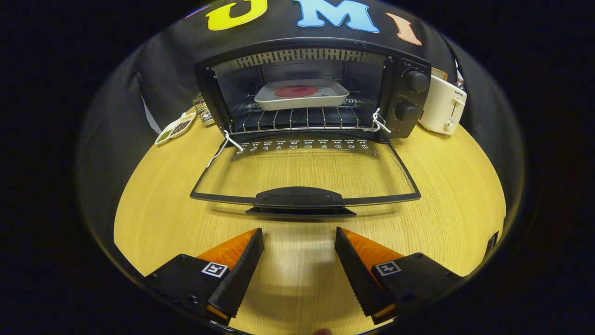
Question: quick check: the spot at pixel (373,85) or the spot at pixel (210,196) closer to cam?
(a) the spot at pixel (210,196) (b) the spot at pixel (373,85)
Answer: (a)

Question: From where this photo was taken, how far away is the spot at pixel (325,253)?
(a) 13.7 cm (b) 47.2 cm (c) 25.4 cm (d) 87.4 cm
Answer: (a)

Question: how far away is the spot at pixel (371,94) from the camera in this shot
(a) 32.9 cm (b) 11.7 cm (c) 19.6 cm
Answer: (c)

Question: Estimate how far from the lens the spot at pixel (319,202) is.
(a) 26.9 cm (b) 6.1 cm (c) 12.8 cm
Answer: (c)

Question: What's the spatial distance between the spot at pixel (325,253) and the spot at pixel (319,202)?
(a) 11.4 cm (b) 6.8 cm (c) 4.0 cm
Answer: (b)

